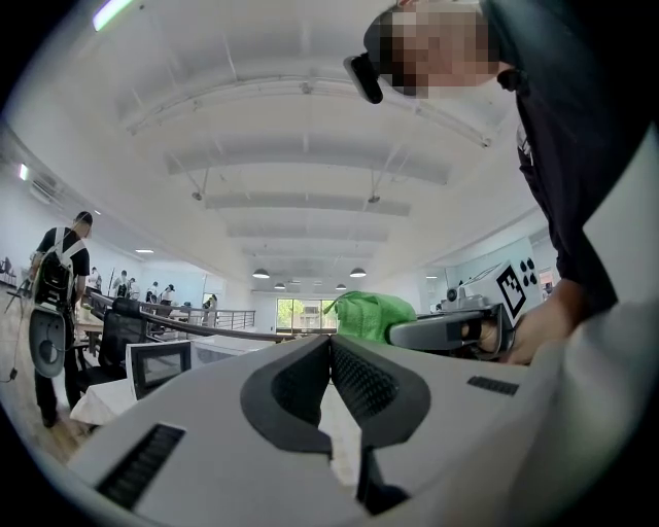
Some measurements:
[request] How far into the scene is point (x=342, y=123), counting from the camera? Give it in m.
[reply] 1.81
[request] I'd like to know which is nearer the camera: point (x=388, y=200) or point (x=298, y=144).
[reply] point (x=298, y=144)
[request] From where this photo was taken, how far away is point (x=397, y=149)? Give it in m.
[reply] 2.15
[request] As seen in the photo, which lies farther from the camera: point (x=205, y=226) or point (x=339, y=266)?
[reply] point (x=339, y=266)
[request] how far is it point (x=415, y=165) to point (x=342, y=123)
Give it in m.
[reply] 1.55
